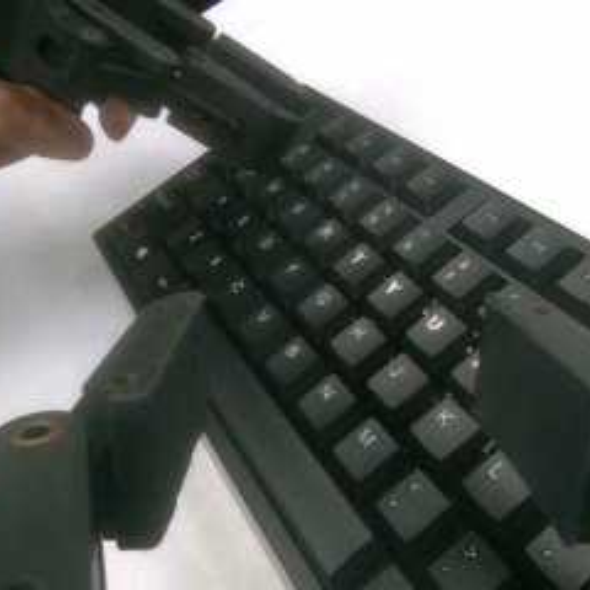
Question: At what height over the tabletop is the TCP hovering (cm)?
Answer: 6.8

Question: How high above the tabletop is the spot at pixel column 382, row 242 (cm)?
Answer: 2.1

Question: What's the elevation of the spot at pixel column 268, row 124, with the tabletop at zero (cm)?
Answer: 6.2

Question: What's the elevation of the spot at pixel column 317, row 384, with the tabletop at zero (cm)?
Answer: 1.7

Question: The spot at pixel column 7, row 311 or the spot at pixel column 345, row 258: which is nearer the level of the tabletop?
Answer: spot at pixel column 7, row 311

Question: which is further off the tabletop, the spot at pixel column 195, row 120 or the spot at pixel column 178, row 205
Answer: spot at pixel column 195, row 120

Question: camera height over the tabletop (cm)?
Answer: 15.9

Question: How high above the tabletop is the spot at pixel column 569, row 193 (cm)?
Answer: 0.0

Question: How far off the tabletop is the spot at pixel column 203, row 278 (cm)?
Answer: 1.9

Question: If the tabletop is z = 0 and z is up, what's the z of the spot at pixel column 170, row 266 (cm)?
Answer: 1.8

